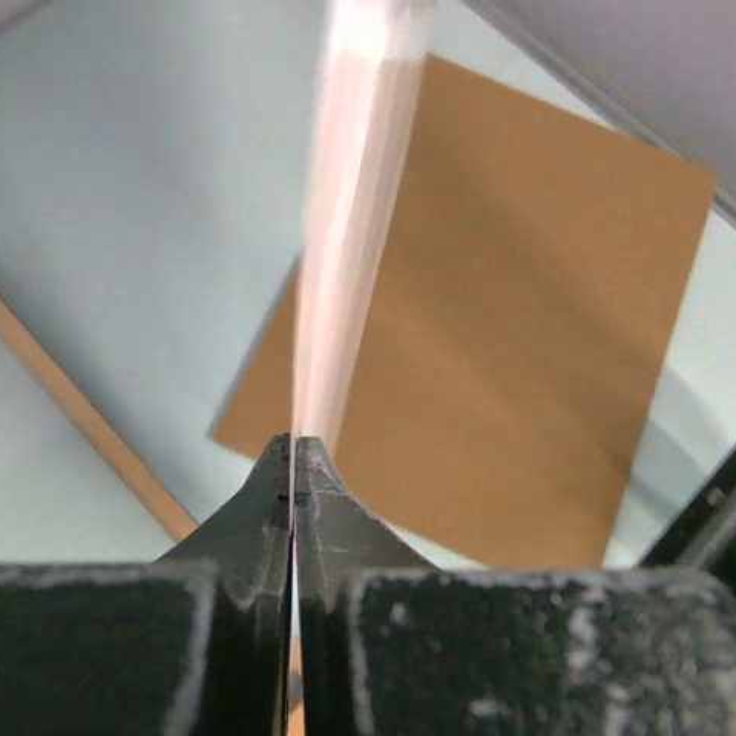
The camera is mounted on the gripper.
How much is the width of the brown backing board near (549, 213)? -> ~9.4 in.
